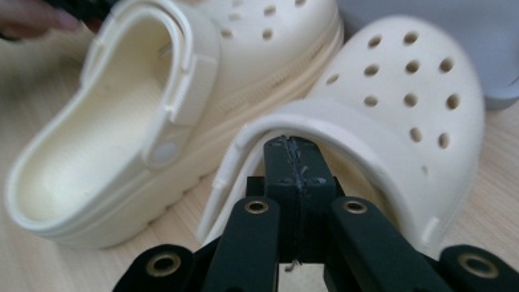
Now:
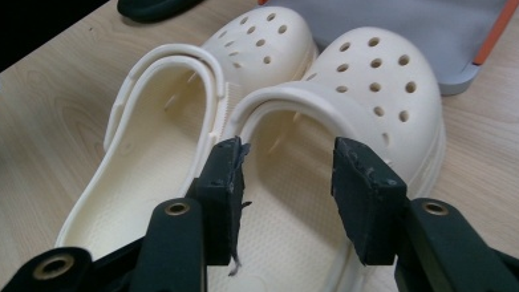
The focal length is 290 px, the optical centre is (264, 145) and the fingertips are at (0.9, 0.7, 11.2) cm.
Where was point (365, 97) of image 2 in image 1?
[399, 113]
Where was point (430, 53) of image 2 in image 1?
[479, 56]
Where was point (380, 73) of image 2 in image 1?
[417, 81]
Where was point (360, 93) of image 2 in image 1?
[393, 107]
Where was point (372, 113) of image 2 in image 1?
[408, 138]
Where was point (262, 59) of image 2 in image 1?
[261, 32]
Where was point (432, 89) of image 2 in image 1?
[476, 106]
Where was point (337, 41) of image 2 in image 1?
[367, 31]
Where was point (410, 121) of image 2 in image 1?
[450, 148]
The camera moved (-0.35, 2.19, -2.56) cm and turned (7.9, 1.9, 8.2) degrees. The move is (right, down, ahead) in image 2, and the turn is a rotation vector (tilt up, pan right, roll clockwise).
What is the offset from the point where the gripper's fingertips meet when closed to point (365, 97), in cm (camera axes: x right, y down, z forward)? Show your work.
In image 1: (399, 113)
Lens distortion: small
Without the rotation = (399, 113) rotated by (-7.9, -1.9, -8.2) degrees = (383, 135)
Shift in y = 135 - 97 = 38 px
Pixels from centre = 135 - 145 = -10 px
Depth = (focal length * move down - pixels from centre * move ahead) / shift = (290 * 2.19 - (-10) * (-2.56)) / 38 = (635.1 - 25.6) / 38 = 609.5 / 38 = 16.0 cm
Right of the camera = (x - centre x) * depth / focal length = (365 - 264) * 16.0 / 290 = 5.6 cm
Down from the camera = (y - centre y) * depth / focal length = (97 - 145) * 16.0 / 290 = -2.6 cm
Offset = (right, down, depth) - fingertips = (5.6, -2.6, 16.0) - (0.9, 0.7, 11.2) = (4.7, -3.3, 4.8) cm
Between the fingers? no
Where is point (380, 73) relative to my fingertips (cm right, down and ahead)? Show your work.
In image 1: (417, 81)
Lens distortion: small
Without the rotation = (417, 81) rotated by (-7.9, -1.9, -8.2) degrees = (394, 103)
Shift in y = 103 - 73 = 30 px
Pixels from centre = 103 - 145 = -42 px
Depth = (focal length * move down - pixels from centre * move ahead) / shift = (290 * 2.19 - (-42) * (-2.56)) / 30 = (635.1 - 107.52) / 30 = 527.58 / 30 = 17.6 cm
Right of the camera = (x - centre x) * depth / focal length = (380 - 264) * 17.6 / 290 = 7.0 cm
Down from the camera = (y - centre y) * depth / focal length = (73 - 145) * 17.6 / 290 = -4.4 cm
Offset = (right, down, depth) - fingertips = (7.0, -4.4, 17.6) - (0.9, 0.7, 11.2) = (6.1, -5.1, 6.4) cm
Between the fingers? no
